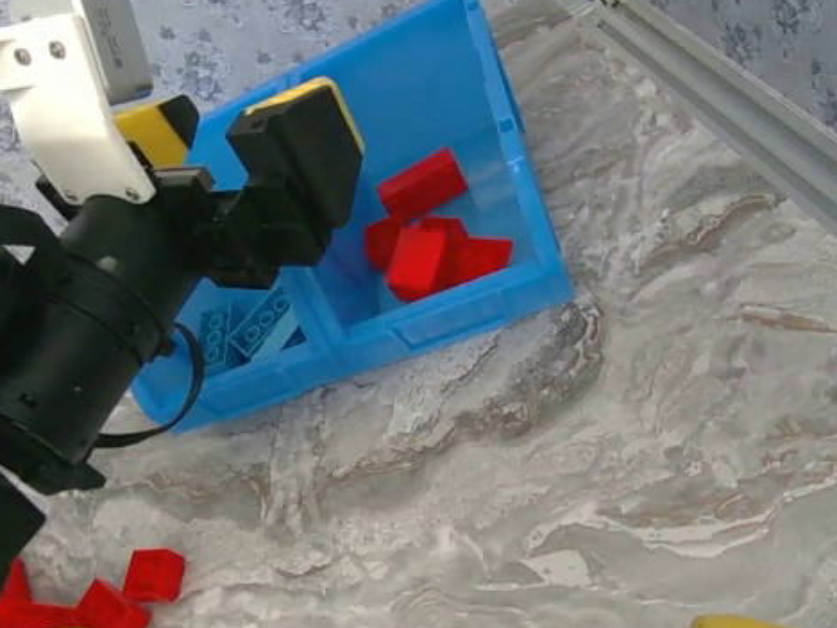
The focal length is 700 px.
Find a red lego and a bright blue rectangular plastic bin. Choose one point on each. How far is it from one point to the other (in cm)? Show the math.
Red lego: pixel (154, 578), depth ≈ 46.3 cm
Bright blue rectangular plastic bin: pixel (424, 84), depth ≈ 54.4 cm
Offset in the image plane ≈ 40.8 cm
Depth offset = 54.4 - 46.3 = 8.1 cm
Straight-line distance = √(offset in the image plane² + depth offset²) = √(40.8² + 8.1²) = 41.6 cm
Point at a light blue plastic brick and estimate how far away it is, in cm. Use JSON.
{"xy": [258, 326], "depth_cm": 54.8}
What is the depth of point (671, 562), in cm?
35.1
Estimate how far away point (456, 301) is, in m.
0.426
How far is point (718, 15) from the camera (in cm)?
54.7
